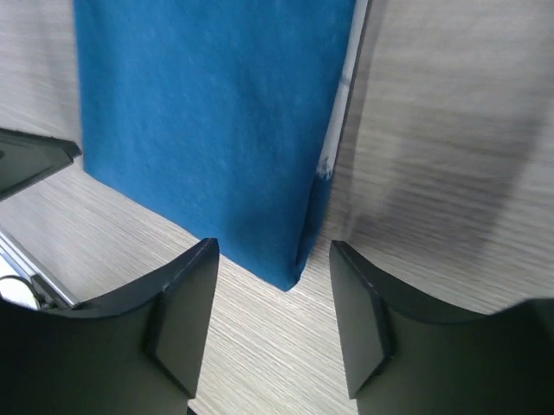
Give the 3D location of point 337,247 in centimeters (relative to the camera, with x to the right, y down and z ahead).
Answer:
(2.4, 1.6, 13.6)

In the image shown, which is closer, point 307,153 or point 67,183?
point 307,153

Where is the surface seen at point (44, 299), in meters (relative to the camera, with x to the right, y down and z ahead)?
(-0.356, 0.141, 0.511)

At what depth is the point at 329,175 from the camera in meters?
0.142

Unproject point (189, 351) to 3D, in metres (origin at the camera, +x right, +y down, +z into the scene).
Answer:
(-0.028, 0.045, 0.105)

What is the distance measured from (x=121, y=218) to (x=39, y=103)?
0.484ft

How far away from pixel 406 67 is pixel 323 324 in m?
0.128

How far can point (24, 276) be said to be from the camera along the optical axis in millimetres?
563

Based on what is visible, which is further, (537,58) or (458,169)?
(458,169)

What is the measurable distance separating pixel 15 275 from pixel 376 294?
2.373 ft

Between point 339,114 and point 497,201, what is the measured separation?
0.064m

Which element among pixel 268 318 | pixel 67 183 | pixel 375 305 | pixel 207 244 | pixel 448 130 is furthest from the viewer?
pixel 67 183

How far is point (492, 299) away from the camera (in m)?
0.121

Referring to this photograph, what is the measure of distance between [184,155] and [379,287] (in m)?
0.120

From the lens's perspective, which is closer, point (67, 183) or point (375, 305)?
point (375, 305)

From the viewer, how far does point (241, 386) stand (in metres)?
0.249

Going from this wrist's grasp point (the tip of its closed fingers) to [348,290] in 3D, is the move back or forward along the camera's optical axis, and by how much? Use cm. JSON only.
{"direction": "back", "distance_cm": 3.5}

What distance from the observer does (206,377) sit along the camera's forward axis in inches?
11.00

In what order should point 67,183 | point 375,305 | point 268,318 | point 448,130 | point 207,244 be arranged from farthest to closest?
1. point 67,183
2. point 268,318
3. point 207,244
4. point 448,130
5. point 375,305

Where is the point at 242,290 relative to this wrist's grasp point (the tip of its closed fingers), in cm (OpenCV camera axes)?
(-1.9, 3.4, 6.2)

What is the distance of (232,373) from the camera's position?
0.251 metres

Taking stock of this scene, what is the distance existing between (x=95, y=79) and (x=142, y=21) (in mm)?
60

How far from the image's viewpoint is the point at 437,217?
125 millimetres

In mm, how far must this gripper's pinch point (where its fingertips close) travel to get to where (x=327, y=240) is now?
28

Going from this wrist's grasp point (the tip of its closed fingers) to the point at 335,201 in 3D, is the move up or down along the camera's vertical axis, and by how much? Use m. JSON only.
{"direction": "up", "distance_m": 0.021}

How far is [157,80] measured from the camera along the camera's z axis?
172 mm

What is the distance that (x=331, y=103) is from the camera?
4.89 inches
